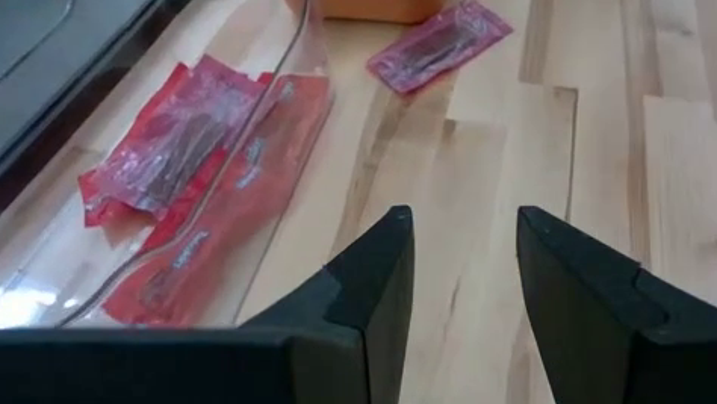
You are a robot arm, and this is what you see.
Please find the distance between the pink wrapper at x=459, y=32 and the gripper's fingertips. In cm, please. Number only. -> 30.2
